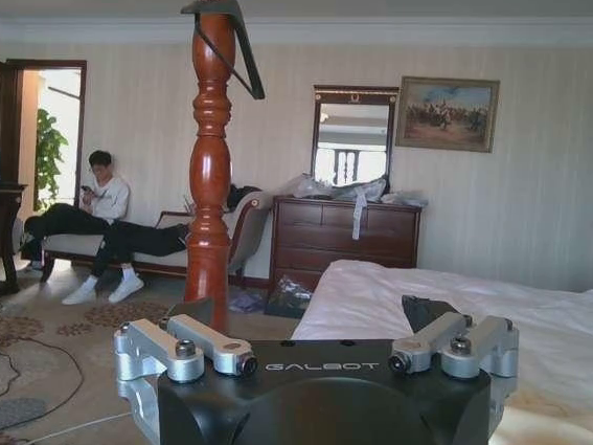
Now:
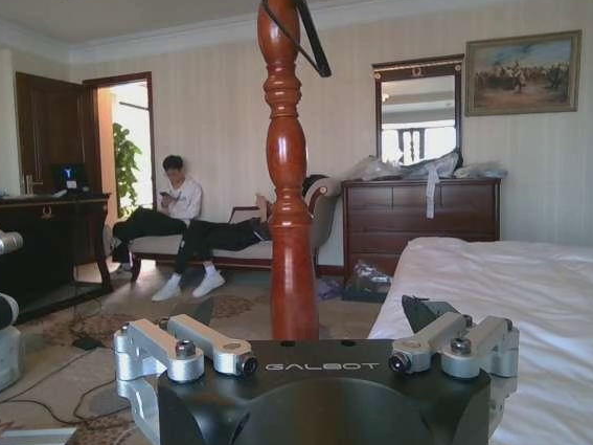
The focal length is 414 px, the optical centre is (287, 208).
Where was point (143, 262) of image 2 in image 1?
[57, 261]
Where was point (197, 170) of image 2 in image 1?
[126, 168]
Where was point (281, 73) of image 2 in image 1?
[212, 93]
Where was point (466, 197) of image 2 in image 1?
[390, 222]
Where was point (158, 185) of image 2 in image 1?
[82, 180]
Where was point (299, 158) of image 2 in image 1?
[222, 179]
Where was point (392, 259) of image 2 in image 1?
[316, 276]
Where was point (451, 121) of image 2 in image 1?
[384, 148]
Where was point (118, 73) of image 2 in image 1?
[49, 57]
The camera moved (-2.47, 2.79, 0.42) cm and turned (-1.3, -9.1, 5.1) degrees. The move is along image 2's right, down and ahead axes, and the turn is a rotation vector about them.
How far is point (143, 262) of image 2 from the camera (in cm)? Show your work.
In image 1: (57, 261)
Lens distortion: small
With the camera's turn undone = (57, 261) rotated by (1.3, 9.1, -5.1) degrees = (142, 264)
Disparity in y = 264 - 262 = 2 px, too small to triangulate
Depth ~ 436.3 cm
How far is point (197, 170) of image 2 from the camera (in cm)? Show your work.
In image 1: (126, 168)
Lens distortion: small
With the camera's turn undone = (126, 168) rotated by (1.3, 9.1, -5.1) degrees = (194, 172)
Disparity in x = 194 - 197 = -3 px, too small to triangulate
Depth ~ 426.9 cm
